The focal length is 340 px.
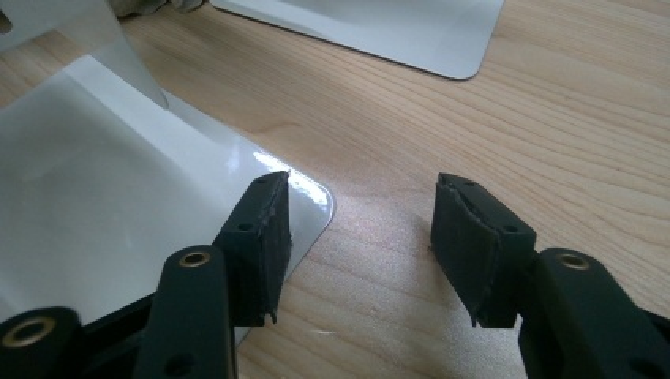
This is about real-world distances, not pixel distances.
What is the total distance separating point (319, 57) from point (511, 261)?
120 millimetres

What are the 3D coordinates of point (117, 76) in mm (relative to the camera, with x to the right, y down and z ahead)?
(-94, -49, 148)

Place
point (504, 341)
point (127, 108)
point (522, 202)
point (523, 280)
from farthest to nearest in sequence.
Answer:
point (127, 108) → point (522, 202) → point (504, 341) → point (523, 280)

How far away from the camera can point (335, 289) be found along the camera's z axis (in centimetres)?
10.2

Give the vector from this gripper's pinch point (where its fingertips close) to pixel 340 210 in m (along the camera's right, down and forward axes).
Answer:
(-0.007, 0.001, 0.003)

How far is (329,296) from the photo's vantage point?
10.1cm

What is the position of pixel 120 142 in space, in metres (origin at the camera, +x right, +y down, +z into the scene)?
(-0.082, -0.018, 0.130)

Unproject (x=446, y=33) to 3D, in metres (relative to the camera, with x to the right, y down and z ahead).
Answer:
(0.052, -0.072, 0.158)

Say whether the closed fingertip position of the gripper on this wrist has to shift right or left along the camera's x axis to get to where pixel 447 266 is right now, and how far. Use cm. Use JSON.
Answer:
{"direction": "right", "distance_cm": 2.2}

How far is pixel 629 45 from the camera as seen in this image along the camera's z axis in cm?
15.5

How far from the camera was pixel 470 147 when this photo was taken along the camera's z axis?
0.127 meters

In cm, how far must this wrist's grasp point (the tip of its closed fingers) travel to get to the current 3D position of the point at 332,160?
2.3

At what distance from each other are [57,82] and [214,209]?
0.327ft

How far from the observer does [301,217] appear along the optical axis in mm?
113

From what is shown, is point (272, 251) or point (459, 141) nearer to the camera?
point (272, 251)

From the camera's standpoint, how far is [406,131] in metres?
0.131

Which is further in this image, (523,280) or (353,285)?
(353,285)

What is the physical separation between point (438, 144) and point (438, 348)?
0.070 metres

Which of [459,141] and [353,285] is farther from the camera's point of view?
[459,141]

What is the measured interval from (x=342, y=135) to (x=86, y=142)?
0.322 ft

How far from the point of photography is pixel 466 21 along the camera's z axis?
0.163 metres

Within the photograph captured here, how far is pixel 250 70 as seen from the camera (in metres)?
0.149

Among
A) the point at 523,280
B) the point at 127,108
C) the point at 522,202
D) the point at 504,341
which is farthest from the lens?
the point at 127,108

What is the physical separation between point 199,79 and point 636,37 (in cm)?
19.9

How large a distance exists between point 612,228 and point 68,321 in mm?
145

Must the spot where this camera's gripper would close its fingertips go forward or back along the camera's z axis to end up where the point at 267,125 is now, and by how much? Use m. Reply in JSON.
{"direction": "forward", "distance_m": 0.021}

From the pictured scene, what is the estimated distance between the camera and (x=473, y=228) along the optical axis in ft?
0.239
